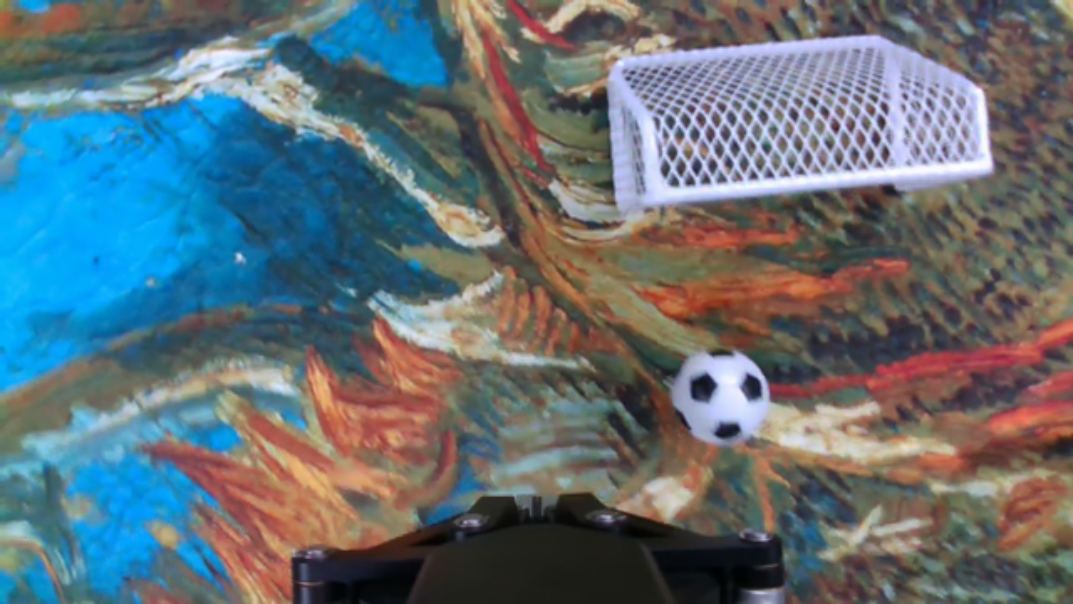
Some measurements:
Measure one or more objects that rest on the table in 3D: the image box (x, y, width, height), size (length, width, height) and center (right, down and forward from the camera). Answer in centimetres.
black and white ball: [672, 351, 98, 95], [3.2, 3.1, 3.4], [6.6, 3.4, 28.0] cm

